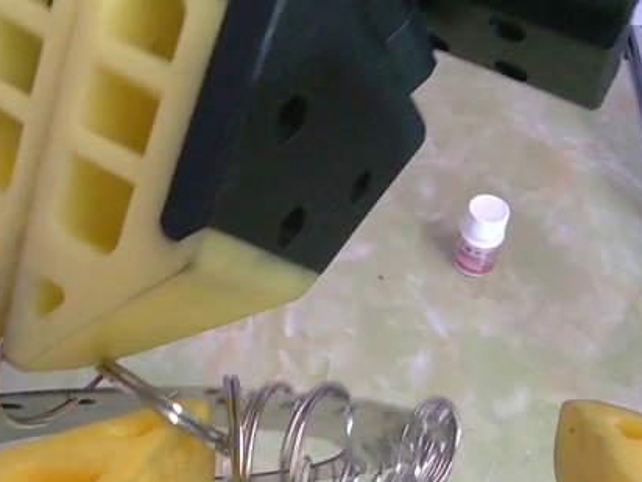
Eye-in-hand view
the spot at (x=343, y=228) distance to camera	3.8 in
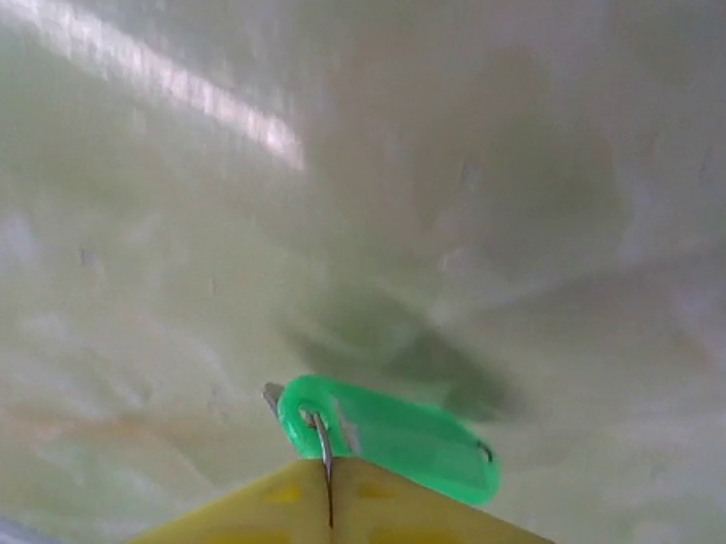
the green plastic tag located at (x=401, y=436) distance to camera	5.0 in
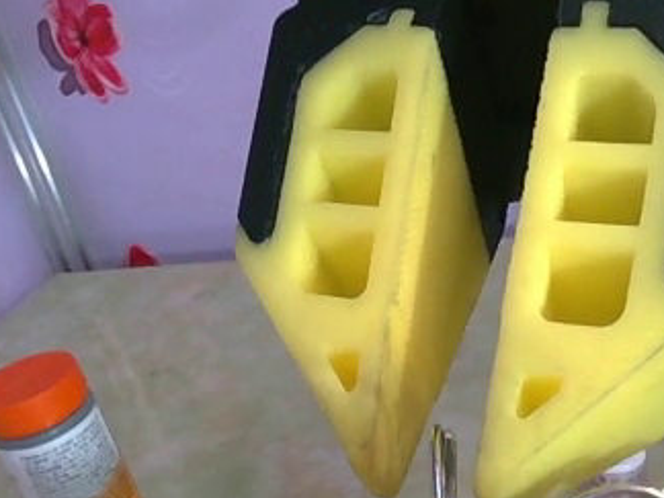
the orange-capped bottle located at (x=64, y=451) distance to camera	16.5 in
